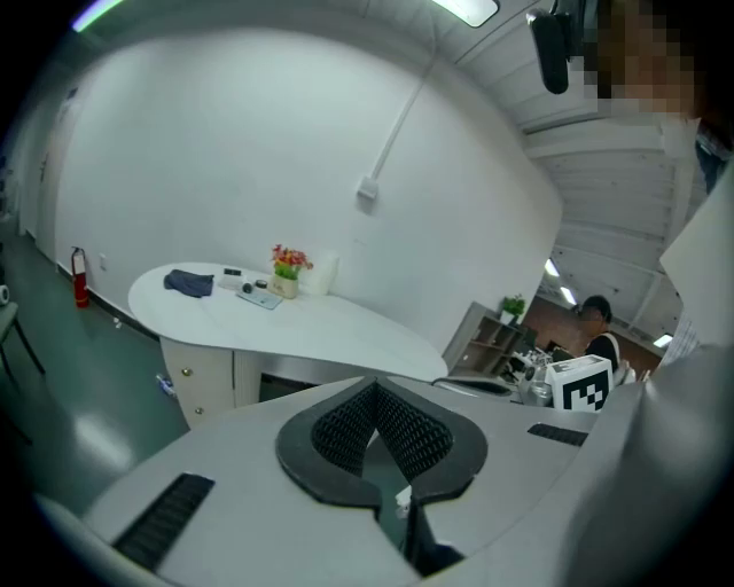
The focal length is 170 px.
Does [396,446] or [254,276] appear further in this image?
[254,276]

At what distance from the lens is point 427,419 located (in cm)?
6.6

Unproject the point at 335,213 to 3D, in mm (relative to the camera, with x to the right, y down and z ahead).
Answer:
(-180, -392, 797)

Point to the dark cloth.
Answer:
(189, 283)

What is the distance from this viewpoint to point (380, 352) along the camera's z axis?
580 millimetres

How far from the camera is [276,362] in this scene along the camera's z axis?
3.113 ft

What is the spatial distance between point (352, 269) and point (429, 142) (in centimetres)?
85.7

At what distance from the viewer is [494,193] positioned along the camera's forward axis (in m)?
0.964

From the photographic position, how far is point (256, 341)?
0.378 m

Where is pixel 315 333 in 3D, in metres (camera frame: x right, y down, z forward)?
(-0.180, 0.127, 0.532)

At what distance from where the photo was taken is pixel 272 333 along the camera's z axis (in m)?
0.434

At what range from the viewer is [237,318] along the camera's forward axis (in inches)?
16.36

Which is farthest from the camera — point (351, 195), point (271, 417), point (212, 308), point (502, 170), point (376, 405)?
point (502, 170)

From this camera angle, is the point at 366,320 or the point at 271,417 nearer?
the point at 271,417

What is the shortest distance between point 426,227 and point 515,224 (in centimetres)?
85.8

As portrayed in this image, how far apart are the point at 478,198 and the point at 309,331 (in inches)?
48.96

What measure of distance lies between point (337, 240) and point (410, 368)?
0.669 meters

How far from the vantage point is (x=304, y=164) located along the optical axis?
2.240 ft

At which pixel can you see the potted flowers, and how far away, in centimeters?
[288,272], 63.4 centimeters

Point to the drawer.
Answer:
(197, 384)
